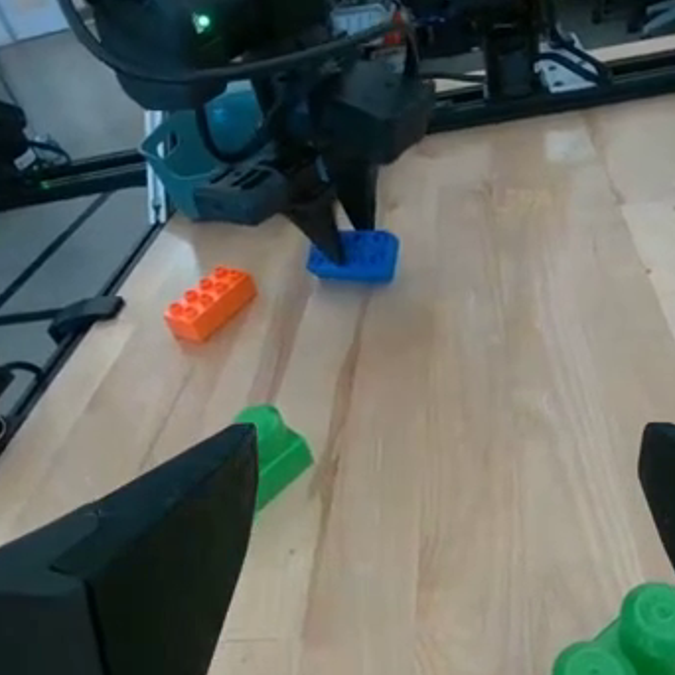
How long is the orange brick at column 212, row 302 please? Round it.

It measures roughly 3 inches.

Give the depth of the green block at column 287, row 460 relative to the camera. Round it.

13 inches.

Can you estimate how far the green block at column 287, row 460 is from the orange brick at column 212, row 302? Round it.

Roughly 7 inches.

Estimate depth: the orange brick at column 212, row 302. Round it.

18 inches.

